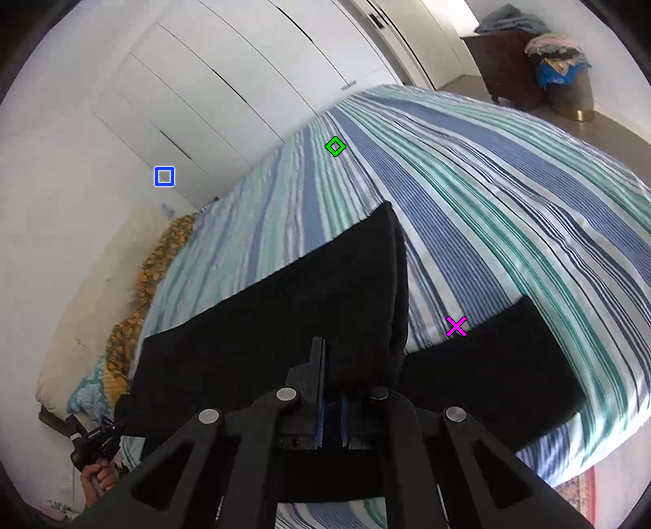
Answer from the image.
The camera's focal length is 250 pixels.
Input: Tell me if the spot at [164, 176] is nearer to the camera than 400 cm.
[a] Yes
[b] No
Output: [a] Yes
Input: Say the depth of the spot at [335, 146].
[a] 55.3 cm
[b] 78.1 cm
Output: [b] 78.1 cm
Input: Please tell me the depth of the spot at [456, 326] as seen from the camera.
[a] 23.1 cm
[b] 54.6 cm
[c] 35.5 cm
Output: [a] 23.1 cm
